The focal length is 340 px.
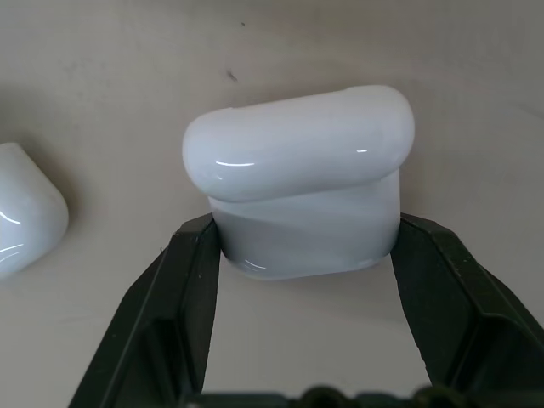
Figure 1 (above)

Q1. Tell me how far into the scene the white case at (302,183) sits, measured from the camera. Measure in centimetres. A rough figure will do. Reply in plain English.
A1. Somewhere near 7 centimetres.

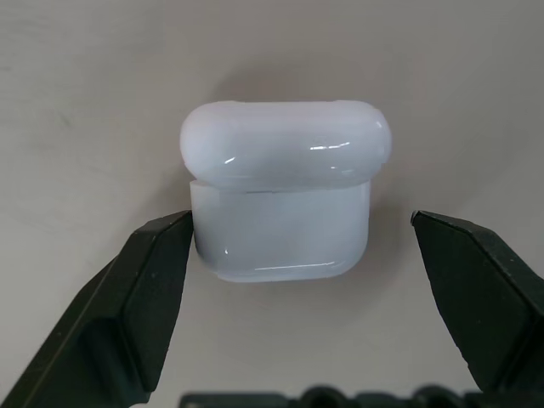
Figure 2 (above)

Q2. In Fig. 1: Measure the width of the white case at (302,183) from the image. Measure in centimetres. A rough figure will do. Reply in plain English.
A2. 5 centimetres or so.

